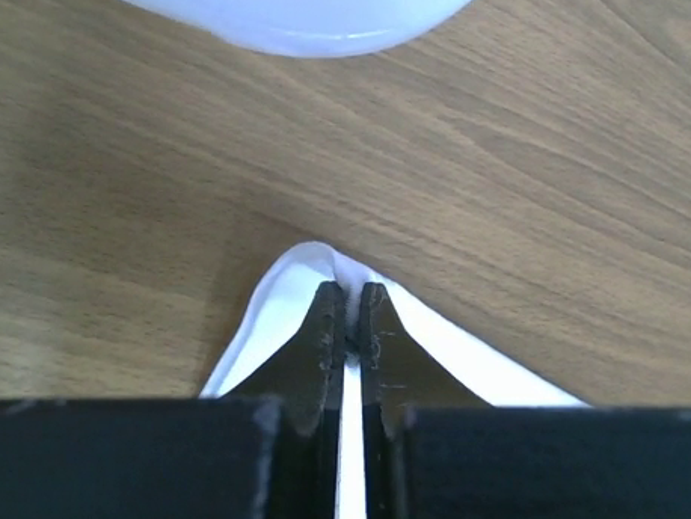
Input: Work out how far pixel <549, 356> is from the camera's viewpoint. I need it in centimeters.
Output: Maybe 21.7 cm.
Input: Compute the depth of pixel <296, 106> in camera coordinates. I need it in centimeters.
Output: Close to 17.7 cm.
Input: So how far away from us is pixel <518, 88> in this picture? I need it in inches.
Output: Approximately 8.1 in.
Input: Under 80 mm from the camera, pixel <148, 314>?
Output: No.
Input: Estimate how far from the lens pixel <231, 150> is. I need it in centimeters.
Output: Its depth is about 17.2 cm.
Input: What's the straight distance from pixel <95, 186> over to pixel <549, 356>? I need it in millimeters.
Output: Roughly 164 mm in a straight line.
